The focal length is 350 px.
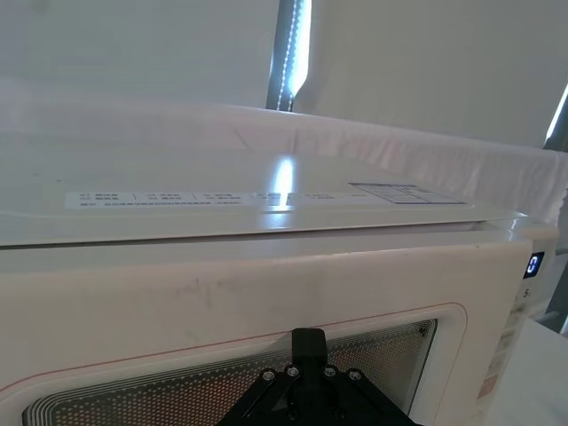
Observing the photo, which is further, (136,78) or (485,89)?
(485,89)

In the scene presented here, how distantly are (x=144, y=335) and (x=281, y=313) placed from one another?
64mm

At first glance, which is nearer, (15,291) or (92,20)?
(15,291)

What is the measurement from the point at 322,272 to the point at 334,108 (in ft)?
2.291

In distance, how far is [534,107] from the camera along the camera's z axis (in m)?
1.169

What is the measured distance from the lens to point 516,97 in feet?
3.606

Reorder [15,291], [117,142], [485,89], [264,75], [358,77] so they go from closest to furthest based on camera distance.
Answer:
[15,291] → [117,142] → [264,75] → [358,77] → [485,89]

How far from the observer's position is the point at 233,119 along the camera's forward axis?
0.484 meters

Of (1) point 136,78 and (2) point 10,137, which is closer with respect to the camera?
(2) point 10,137

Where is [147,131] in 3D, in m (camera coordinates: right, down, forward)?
(-0.171, -0.099, 0.428)

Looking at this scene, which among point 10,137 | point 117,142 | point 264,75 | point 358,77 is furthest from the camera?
point 358,77

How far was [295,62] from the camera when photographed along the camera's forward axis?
2.416 feet

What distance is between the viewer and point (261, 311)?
0.170 m

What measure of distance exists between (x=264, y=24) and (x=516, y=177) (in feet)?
2.439

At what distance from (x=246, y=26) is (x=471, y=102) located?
695 millimetres

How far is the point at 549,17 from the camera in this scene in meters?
1.076

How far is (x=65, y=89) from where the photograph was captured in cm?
38.3

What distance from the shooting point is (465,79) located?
3.156ft

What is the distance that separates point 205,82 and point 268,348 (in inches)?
24.07

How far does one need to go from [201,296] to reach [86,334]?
5.0 cm

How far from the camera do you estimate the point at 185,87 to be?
661 mm

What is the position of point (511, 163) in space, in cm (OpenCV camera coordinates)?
(57.3, -12.6, 89.3)

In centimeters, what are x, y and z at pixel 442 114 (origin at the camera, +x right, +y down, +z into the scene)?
(42.8, -27.2, 96.8)
